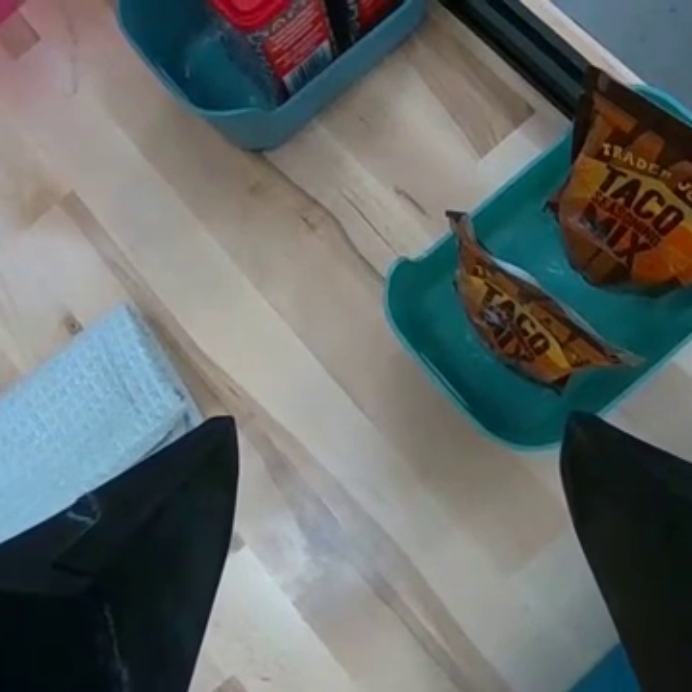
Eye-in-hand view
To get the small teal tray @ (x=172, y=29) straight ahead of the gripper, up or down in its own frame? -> Up
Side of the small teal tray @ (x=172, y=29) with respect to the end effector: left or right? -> Left
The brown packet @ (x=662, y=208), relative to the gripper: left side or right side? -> Right
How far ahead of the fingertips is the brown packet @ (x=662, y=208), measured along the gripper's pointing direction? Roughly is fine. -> 0.14 m
